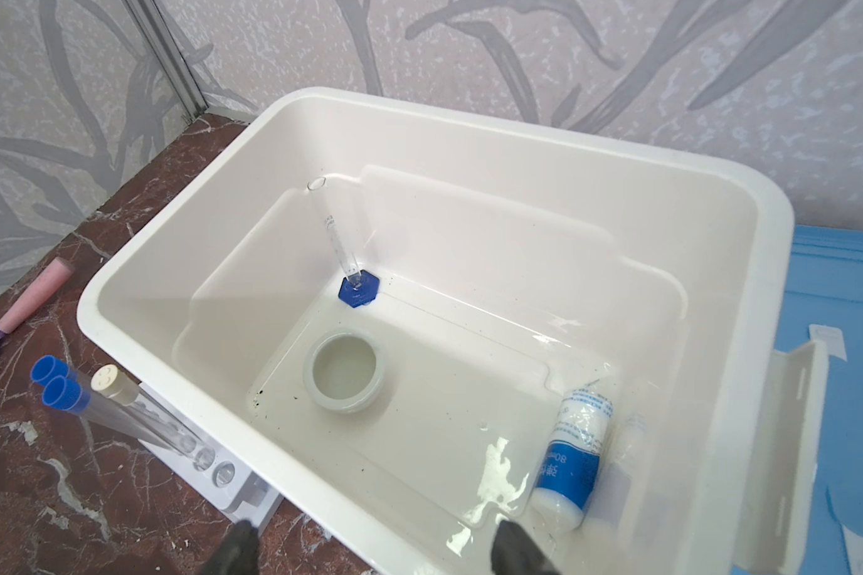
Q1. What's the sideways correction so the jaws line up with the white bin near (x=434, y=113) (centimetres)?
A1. Right: 4.7 cm.

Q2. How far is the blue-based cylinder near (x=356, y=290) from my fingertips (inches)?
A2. 13.3 in.

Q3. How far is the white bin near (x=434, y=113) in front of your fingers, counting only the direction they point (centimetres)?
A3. 24.7 cm.

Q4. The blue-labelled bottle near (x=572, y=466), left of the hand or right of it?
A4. Right.

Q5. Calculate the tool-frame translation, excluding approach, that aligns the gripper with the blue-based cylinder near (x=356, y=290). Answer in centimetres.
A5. Left: 1.0 cm; down: 9.9 cm.

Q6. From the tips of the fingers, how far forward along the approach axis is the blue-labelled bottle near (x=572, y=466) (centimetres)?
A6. 14.0 cm.

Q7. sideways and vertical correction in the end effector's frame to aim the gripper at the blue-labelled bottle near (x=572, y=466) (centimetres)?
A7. Right: 13.7 cm; down: 13.2 cm.

